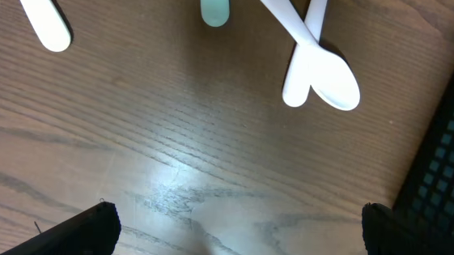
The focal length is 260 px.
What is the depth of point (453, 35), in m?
0.227
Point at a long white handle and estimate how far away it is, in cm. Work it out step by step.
Pixel: (44, 15)
Opposite edges: (29, 19), (54, 5)
Apparent size = sqrt((54 - 29)^2 + (19 - 5)^2) = 29 px
Real size: about 2.2 cm
Depth = focal length * real size / apparent size = 260 * 2.2 / 29 = 19.7 cm
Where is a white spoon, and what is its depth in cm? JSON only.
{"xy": [324, 69], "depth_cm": 21.5}
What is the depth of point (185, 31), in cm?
21.1
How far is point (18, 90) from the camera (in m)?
0.211
